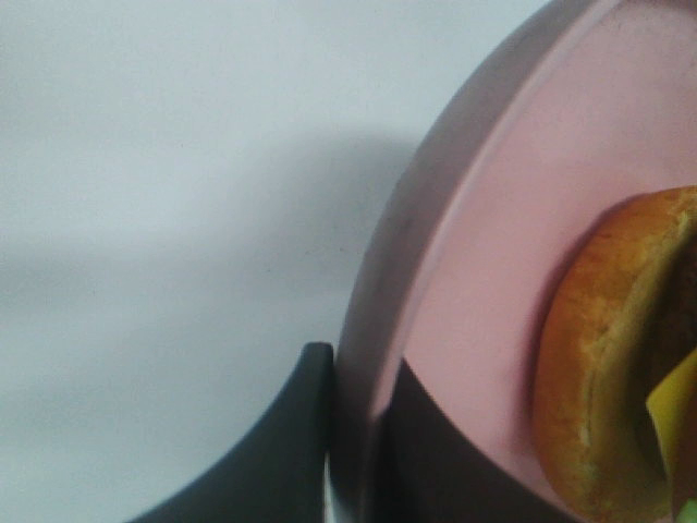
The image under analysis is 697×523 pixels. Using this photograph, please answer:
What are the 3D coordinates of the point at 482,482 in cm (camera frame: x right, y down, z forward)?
(1.7, 3.0, 6.9)

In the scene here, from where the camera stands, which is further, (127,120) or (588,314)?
(127,120)

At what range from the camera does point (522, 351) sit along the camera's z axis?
0.15 metres

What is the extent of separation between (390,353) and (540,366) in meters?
0.08

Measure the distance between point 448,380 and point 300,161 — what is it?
16.2 centimetres

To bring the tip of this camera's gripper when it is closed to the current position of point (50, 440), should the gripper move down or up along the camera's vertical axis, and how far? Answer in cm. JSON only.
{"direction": "down", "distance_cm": 4.2}

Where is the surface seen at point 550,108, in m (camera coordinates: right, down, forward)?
(0.046, -0.031, 0.125)

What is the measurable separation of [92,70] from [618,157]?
0.19 m

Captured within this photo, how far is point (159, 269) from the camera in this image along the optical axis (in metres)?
0.24

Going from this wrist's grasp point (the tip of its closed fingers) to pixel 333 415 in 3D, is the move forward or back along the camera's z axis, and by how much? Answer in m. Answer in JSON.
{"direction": "back", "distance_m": 0.028}

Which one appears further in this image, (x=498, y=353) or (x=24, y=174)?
(x=24, y=174)

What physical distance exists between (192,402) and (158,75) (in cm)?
14.8

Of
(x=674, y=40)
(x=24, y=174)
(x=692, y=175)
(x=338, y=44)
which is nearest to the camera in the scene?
(x=674, y=40)

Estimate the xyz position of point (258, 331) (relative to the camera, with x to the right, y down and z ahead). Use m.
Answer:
(-0.045, 0.045, 0.272)

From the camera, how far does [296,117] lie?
0.867ft

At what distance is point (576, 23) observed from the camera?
0.299 feet

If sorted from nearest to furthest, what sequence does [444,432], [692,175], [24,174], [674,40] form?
1. [444,432]
2. [674,40]
3. [692,175]
4. [24,174]

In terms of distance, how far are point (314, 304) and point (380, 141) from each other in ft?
0.31

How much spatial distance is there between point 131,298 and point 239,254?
51 mm

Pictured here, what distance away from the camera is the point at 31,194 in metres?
0.21

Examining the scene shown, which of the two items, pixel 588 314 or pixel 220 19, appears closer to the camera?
pixel 588 314

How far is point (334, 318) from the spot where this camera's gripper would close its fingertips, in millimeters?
183

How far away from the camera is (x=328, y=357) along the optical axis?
0.365 feet

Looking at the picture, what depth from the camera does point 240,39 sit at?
0.24 m

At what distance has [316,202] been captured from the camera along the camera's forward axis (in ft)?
0.91

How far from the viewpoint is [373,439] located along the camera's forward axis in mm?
89

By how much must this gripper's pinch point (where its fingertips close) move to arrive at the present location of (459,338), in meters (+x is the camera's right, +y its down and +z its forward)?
(0.022, -0.015, 0.018)
